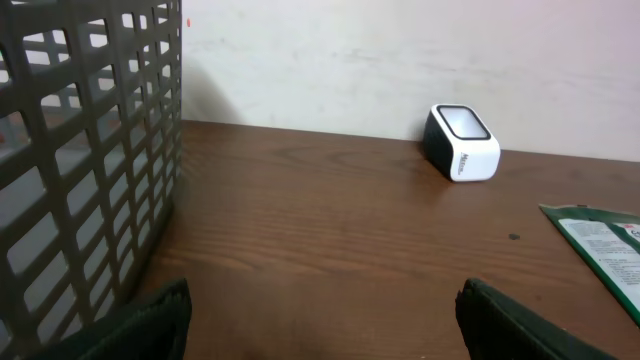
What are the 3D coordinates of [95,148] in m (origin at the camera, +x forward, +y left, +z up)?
(0.172, 0.121, 0.017)

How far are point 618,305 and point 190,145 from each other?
57.6 cm

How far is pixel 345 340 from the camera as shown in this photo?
263 millimetres

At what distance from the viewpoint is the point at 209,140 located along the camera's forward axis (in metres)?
0.54

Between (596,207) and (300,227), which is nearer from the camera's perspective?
(300,227)

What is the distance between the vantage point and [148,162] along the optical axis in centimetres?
26.6

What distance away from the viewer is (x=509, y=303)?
7.4cm

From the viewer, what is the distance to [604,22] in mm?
527

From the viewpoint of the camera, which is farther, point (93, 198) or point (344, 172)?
point (344, 172)

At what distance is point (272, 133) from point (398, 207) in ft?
0.90

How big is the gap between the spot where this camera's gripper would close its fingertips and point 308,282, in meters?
0.23

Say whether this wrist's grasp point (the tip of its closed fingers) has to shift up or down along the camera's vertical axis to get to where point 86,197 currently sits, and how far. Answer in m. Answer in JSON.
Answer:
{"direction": "up", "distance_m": 0.024}

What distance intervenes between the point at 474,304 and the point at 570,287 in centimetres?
34.9

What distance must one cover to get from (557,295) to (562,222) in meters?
0.14

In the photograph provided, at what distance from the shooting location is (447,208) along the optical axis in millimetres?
443

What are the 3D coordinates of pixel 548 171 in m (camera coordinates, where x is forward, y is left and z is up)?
(0.578, -0.406, 0.016)

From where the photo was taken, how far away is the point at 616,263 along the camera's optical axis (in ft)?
1.17

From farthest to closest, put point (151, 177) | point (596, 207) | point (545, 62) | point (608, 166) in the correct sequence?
point (608, 166), point (545, 62), point (596, 207), point (151, 177)

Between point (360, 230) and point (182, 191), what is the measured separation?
0.23 m

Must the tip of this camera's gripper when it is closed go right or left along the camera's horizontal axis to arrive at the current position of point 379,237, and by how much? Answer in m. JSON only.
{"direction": "right", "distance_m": 0.068}

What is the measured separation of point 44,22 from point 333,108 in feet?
1.60

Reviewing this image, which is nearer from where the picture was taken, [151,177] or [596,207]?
[151,177]

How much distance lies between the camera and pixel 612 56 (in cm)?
55.4

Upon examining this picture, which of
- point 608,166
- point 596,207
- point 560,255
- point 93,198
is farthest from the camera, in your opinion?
point 608,166

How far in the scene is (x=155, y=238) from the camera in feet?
1.05

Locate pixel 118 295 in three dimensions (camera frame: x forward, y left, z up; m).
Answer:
(0.234, 0.148, -0.083)

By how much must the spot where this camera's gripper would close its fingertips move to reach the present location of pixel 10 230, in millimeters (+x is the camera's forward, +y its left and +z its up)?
(22, 112, 16)
